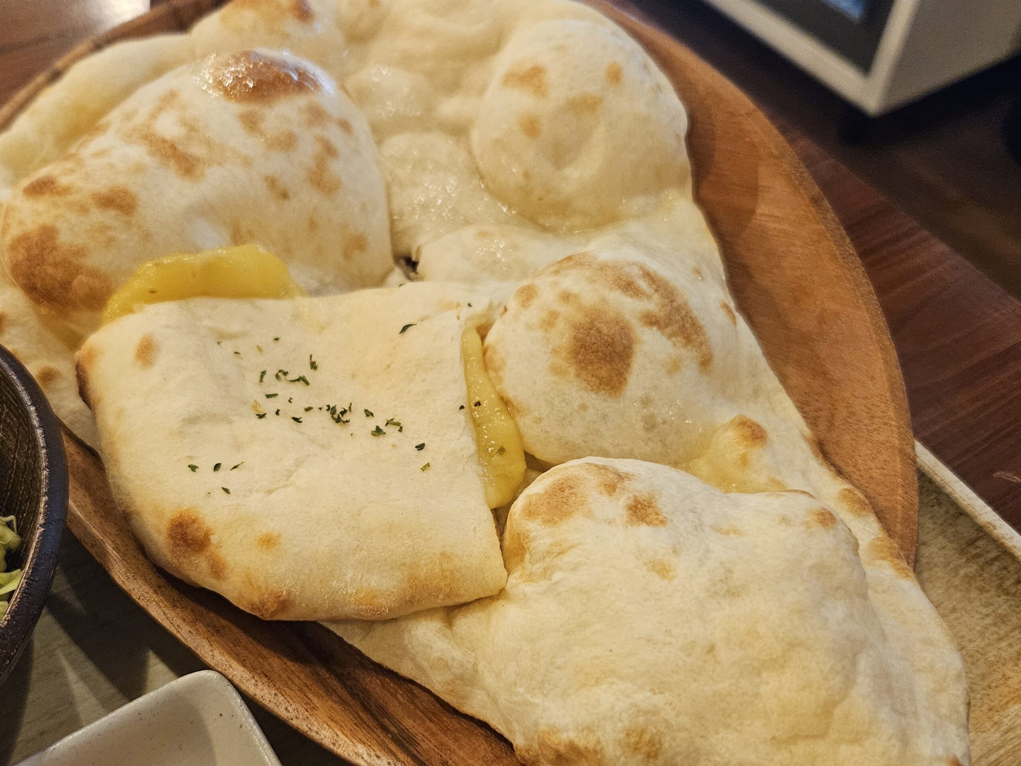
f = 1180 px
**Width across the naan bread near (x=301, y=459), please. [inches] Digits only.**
3.8

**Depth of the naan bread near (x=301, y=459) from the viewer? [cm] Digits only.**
34.2

